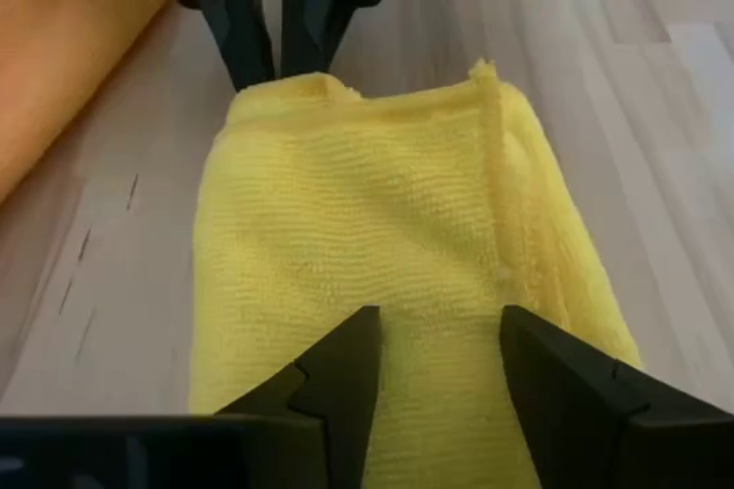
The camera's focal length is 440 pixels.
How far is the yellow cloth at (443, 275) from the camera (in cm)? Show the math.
True size ≈ 10.6 cm
Edge pixels: (196, 275), (605, 275)
Size in pixels = 605 - 196 = 409 px
Depth = focal length * true size / size in pixels = 440 * 10.6 / 409 = 11.4 cm
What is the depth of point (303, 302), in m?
0.110
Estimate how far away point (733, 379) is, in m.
0.121
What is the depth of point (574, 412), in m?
0.072
